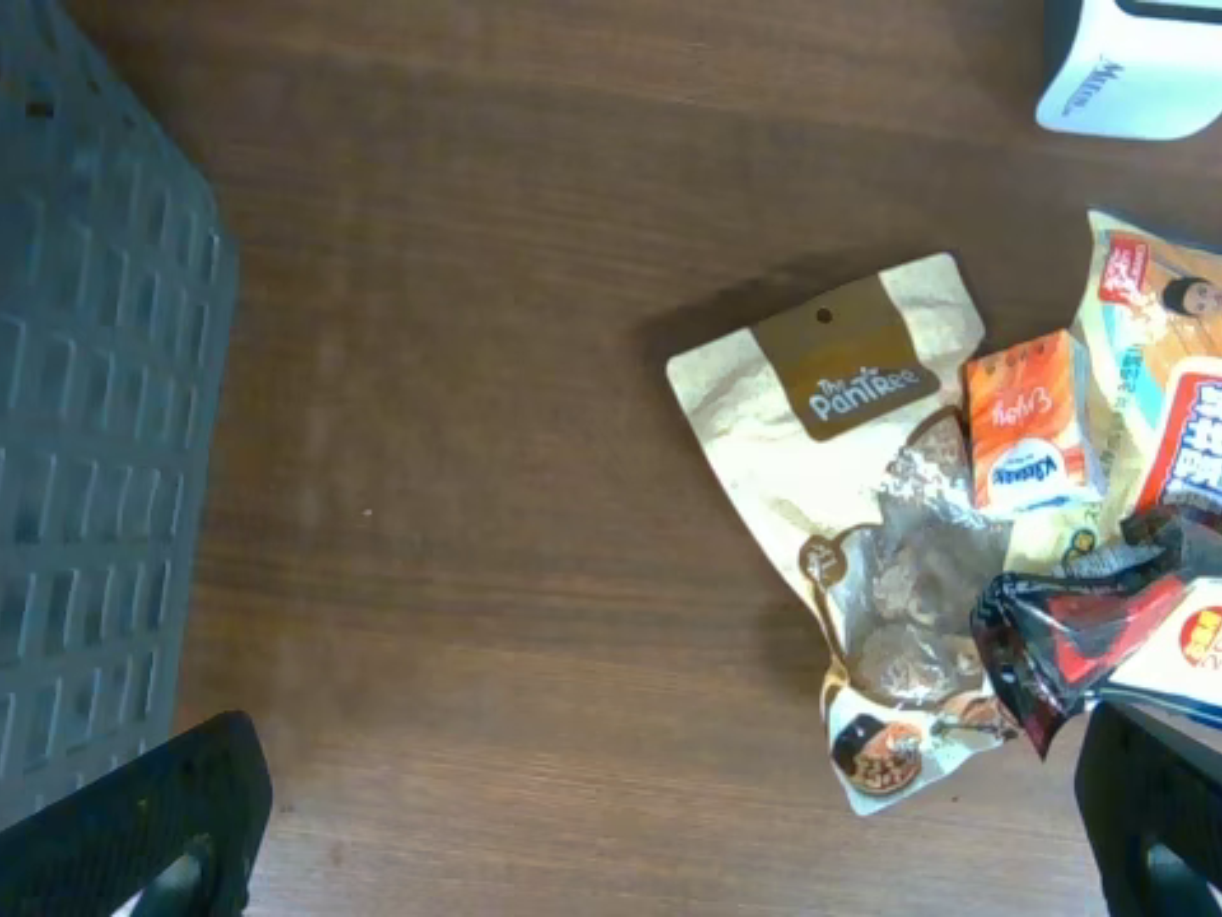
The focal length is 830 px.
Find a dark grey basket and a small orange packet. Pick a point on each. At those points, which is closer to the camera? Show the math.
Dark grey basket: pixel (47, 245), depth ≈ 25.1 cm
Small orange packet: pixel (1037, 469), depth ≈ 35.1 cm
Depths: 25.1 < 35.1
Closer: dark grey basket
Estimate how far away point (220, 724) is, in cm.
8.7
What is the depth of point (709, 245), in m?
0.411
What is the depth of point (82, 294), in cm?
27.2
